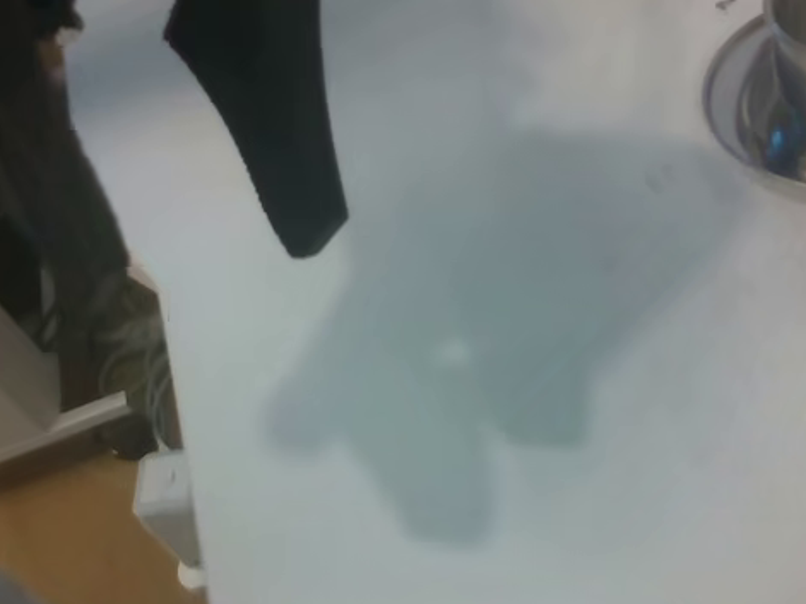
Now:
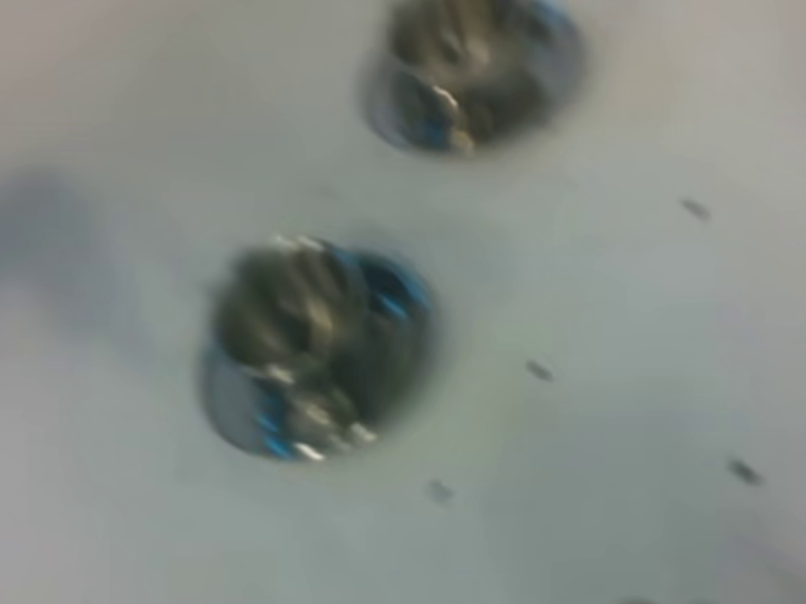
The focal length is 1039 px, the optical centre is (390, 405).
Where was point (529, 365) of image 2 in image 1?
out of view
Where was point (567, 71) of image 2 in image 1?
out of view
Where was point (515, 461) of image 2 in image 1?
out of view
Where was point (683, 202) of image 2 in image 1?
out of view
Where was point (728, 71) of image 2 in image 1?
out of view
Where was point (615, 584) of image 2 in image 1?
out of view
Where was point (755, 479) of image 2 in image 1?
out of view
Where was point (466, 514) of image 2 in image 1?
out of view
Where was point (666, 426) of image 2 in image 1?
out of view
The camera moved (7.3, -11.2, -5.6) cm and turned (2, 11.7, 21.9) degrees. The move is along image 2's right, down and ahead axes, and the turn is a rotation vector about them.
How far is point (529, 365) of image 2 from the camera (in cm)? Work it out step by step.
In image 1: out of view, so can't triangulate
Estimated depth ≈ 36.7 cm
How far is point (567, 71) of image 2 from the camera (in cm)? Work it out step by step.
In image 1: out of view, so can't triangulate
Estimated depth ≈ 42.6 cm
